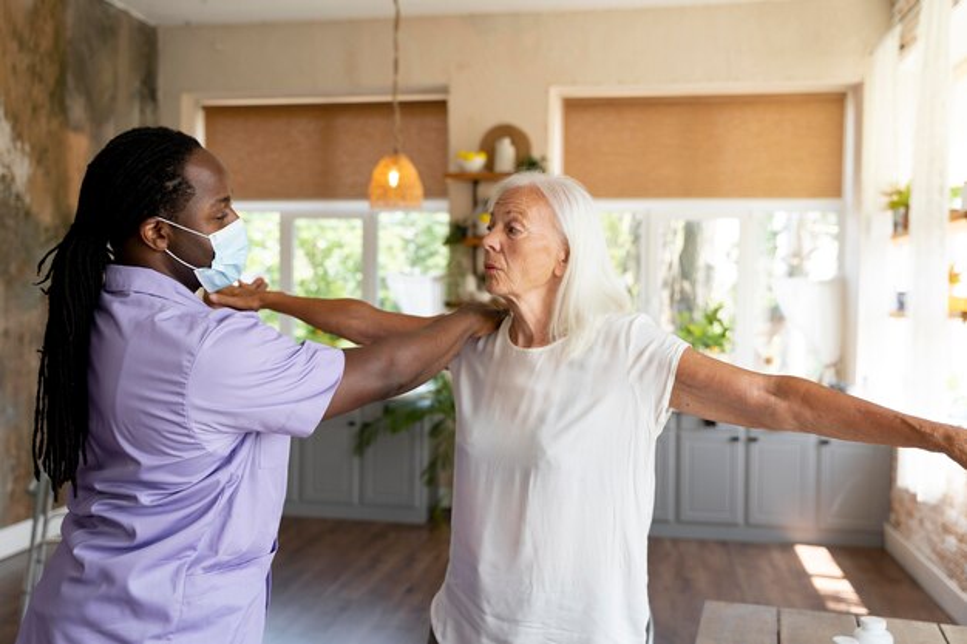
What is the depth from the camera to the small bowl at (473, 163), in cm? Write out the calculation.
Opposite edges: (457, 162), (486, 162)
Actual size across the line of sight ≈ 17.7 cm
Apparent size = 486 - 457 = 29 px
Focal length ≈ 940 px
Distance from the camera = focal length × actual size / apparent size = 940 × 17.7 / 29 = 573.7 cm
